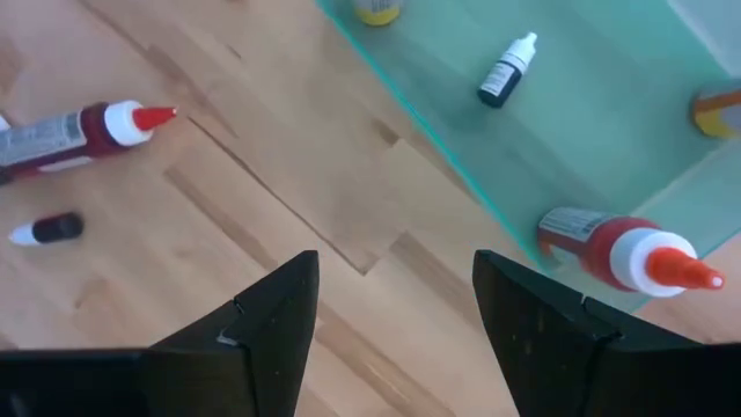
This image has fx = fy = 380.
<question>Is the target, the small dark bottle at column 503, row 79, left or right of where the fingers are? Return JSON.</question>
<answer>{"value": "right"}</answer>
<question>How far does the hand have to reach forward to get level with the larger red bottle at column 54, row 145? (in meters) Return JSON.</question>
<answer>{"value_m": 0.142}</answer>
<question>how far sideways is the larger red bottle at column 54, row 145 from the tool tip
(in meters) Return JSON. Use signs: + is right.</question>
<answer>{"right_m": -0.214}</answer>
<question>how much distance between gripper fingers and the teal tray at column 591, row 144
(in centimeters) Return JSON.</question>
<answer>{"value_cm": 20.0}</answer>
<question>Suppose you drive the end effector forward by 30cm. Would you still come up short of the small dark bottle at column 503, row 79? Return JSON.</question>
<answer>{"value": false}</answer>
